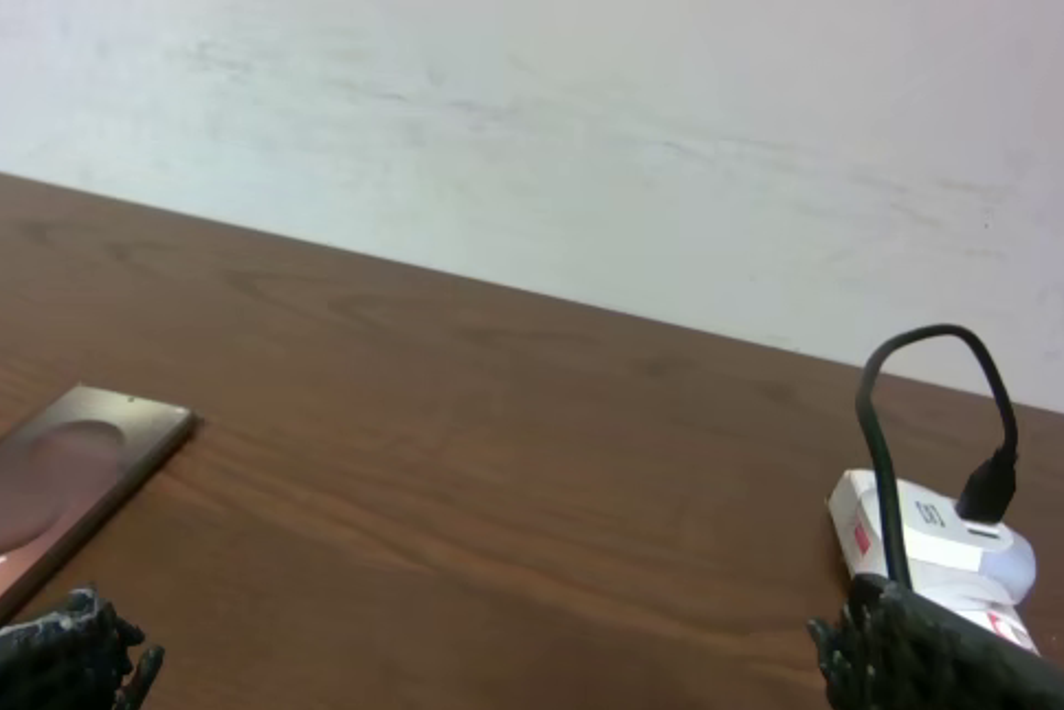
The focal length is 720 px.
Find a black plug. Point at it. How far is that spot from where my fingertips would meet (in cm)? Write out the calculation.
Where the fingertips would meet: at (460, 653), depth ≈ 9.5 cm
Black plug: at (988, 493), depth ≈ 30.9 cm
Forward = object depth - fingertip depth = 30.9 - 9.5 = 21.4 cm
Right of the fingertips ≈ 23.1 cm
Down from the fingertips ≈ 1.0 cm
Total distance = sqrt(forward^2 + right^2 + down^2) = sqrt(21.4^2 + 23.1^2 + 1.0^2) = 31.5 cm
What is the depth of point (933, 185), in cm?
50.0
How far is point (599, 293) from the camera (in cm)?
59.6
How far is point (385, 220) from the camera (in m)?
0.615
